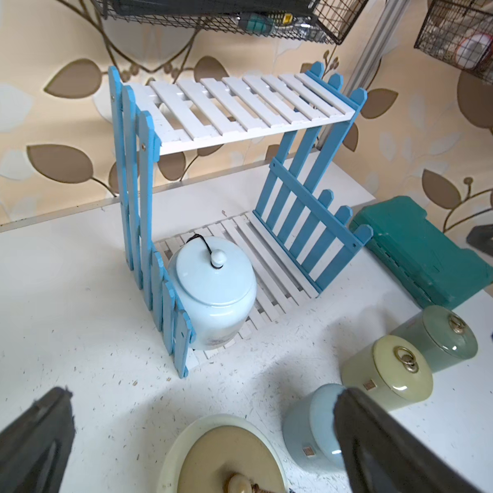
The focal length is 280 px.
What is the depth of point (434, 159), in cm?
67.8
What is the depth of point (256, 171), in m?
0.72
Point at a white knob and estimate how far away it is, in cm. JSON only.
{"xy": [217, 257], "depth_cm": 32.6}
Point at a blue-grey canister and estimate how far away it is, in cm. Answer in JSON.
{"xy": [310, 435], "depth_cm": 30.2}
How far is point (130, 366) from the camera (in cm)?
38.1
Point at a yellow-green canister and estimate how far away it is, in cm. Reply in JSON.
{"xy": [389, 370], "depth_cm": 35.2}
